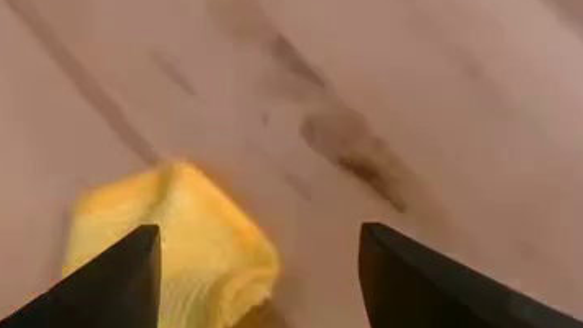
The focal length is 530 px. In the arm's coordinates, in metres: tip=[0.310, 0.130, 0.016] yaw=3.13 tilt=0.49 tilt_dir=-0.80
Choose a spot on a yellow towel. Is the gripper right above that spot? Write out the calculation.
Yellow towel: at (192, 294)
Spot straight below the gripper: (293, 230)
Offset right in the picture: about -0.024 m
Offset up in the picture: about -0.016 m
Picture right, in the arm's axes = (cos(yaw), sin(yaw)) = (cos(3.13), sin(3.13)) = (-1.000, 0.012)
Picture up, in the arm's axes = (-sin(yaw), cos(yaw)) = (-0.012, -1.000)
Move = offset right * picture right + offset up * picture up = -0.024 * (-1.000, 0.012) + (-0.016) * (-0.012, -1.000) = (0.024, 0.016) m
New position = tip + move = (0.310, 0.130) + (0.024, 0.016) = (0.334, 0.146) m
Length of the move = sqrt(0.024^2 + 0.016^2) = 0.029 m
Lined up (within 0.02 m)? 0.029 >= 0.02, so no
